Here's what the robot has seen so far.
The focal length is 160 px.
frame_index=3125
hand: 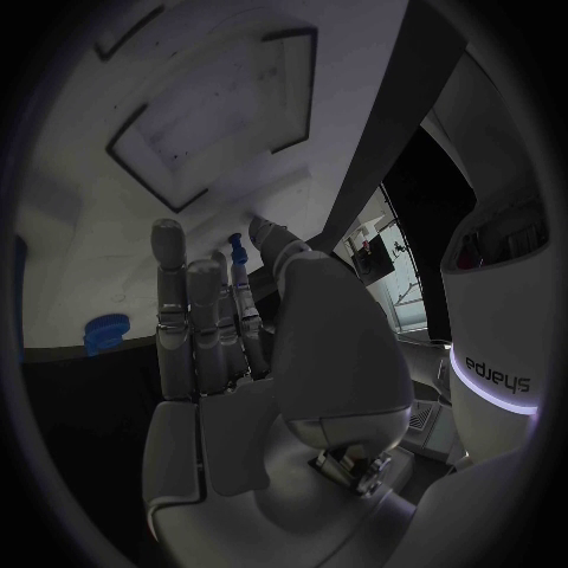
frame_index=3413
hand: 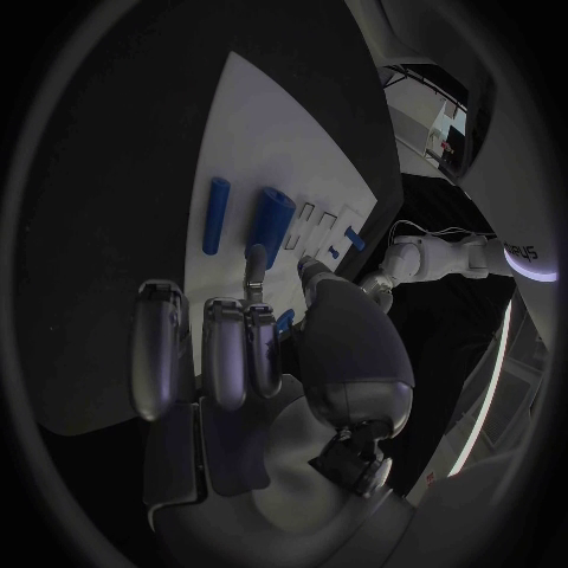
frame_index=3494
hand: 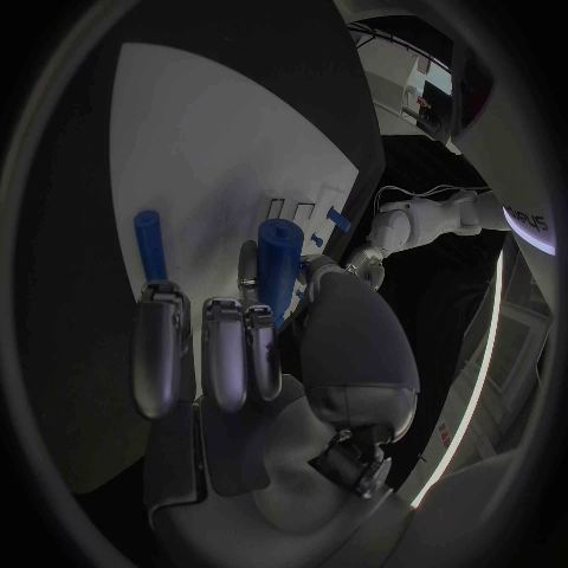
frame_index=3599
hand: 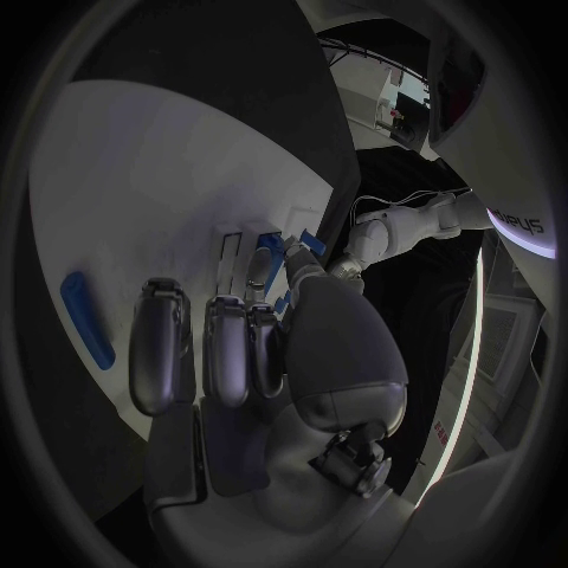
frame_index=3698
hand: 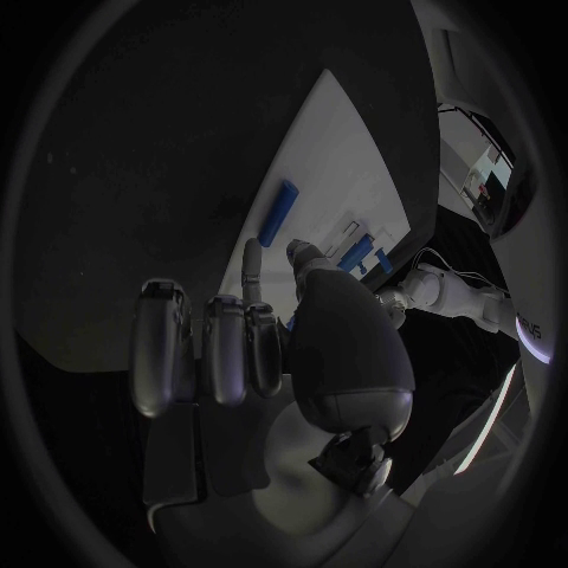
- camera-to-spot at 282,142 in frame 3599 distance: 0.13 meters.
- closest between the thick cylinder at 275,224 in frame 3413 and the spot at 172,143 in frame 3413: The spot at 172,143 in frame 3413.
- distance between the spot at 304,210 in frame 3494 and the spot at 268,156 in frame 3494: 0.07 meters.
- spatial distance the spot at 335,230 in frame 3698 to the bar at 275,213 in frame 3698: 0.10 meters.
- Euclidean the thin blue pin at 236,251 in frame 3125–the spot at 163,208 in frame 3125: 0.06 meters.
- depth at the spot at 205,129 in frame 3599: 0.07 meters.
